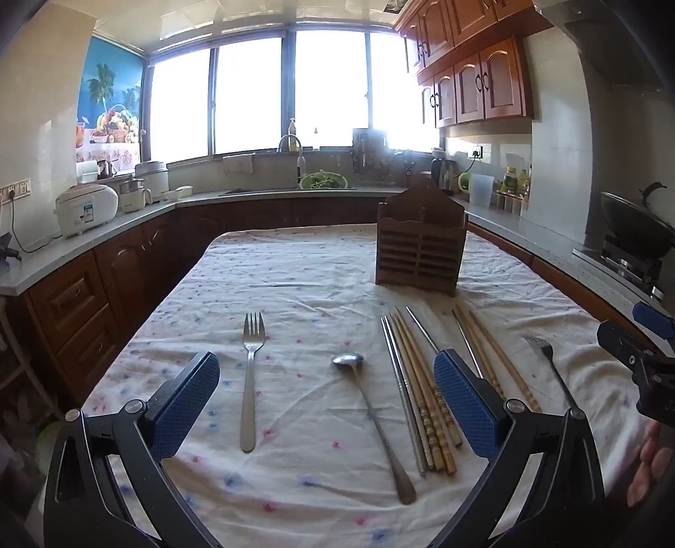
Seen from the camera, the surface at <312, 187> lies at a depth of 157 cm.
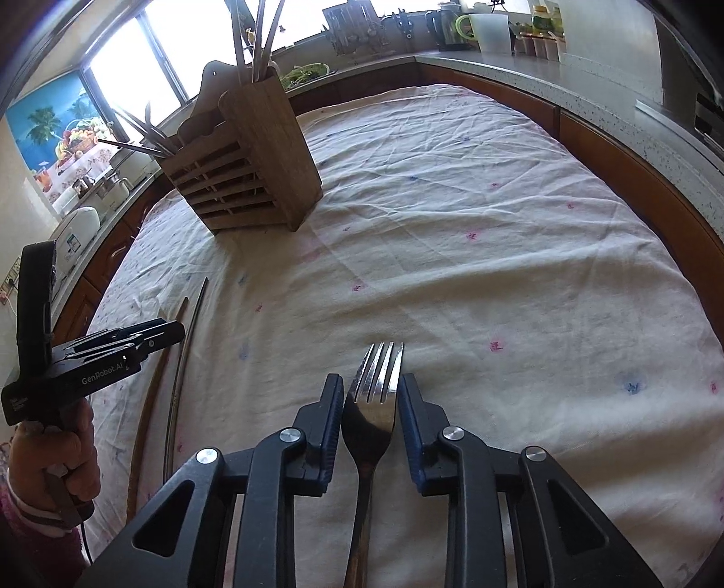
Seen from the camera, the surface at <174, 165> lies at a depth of 20 cm.
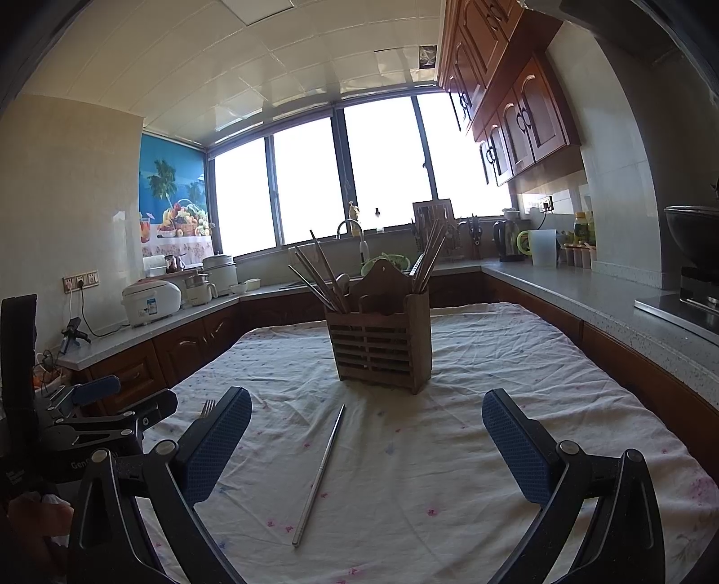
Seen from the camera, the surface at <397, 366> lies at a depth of 38 cm.
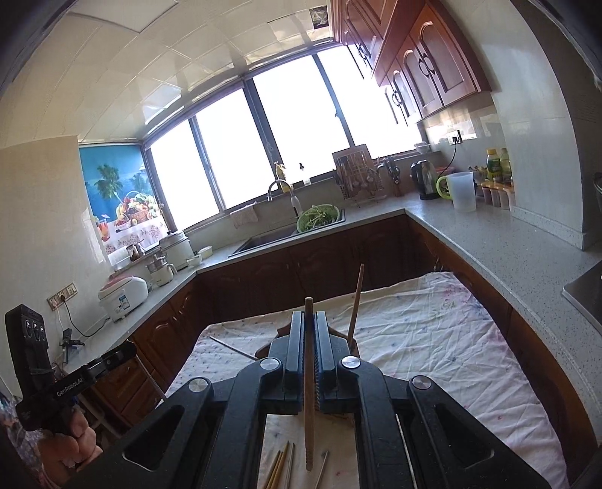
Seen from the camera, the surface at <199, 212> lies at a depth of 217 cm.
